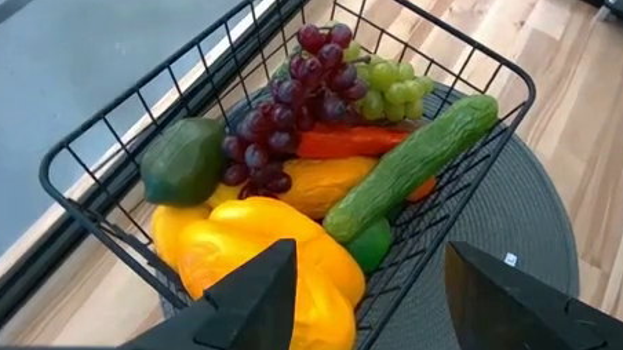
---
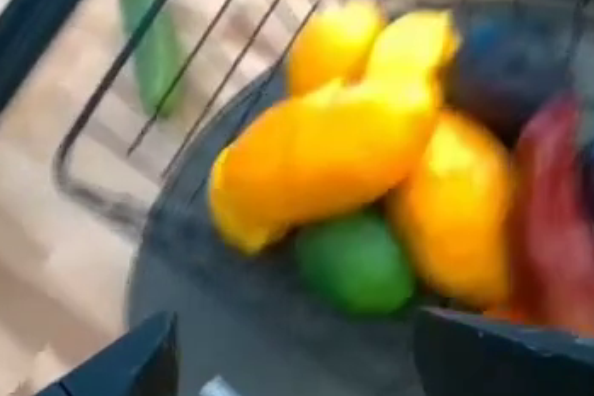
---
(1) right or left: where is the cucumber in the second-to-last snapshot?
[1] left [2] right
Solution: 2
